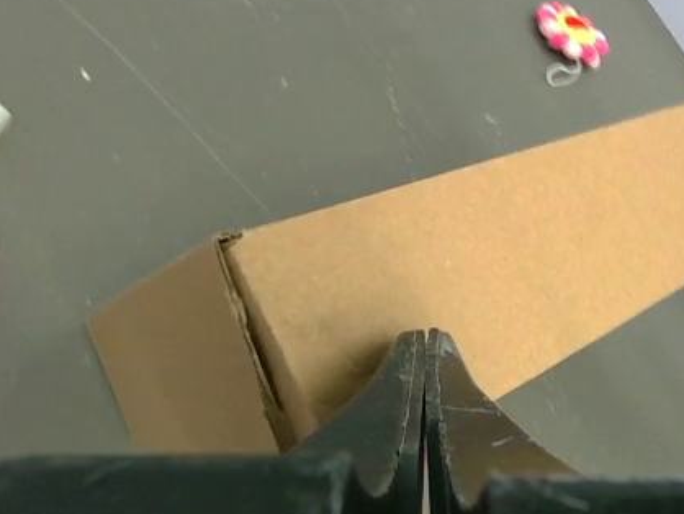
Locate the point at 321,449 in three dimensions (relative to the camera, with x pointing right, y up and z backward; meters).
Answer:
(-0.002, -0.025, -0.083)

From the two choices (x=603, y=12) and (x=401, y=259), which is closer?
(x=401, y=259)

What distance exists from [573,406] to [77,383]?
0.282 meters

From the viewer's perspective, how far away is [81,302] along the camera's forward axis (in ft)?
1.016

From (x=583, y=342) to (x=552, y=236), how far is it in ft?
0.105

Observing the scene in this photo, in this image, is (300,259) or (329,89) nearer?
(300,259)

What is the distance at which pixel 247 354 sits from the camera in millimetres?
143

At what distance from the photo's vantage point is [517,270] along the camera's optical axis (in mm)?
171

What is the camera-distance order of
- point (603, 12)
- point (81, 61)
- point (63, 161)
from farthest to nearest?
point (603, 12)
point (81, 61)
point (63, 161)

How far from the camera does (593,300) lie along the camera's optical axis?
0.181 meters

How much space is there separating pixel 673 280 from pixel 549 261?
5.7 cm

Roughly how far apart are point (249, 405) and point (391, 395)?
2.29 inches

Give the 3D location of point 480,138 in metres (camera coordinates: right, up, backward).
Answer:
(0.102, 0.087, -0.461)

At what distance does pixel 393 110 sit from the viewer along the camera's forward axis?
0.439 meters

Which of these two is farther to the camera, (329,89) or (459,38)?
(459,38)

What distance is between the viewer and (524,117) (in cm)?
49.2

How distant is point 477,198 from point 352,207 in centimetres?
3.8

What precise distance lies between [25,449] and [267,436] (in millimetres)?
175

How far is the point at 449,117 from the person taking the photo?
0.458m

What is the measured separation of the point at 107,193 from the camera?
0.337 m

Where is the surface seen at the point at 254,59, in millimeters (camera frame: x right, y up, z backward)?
(-54, 124, -411)

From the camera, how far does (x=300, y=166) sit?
390mm

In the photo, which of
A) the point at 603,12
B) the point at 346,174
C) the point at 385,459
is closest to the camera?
the point at 385,459
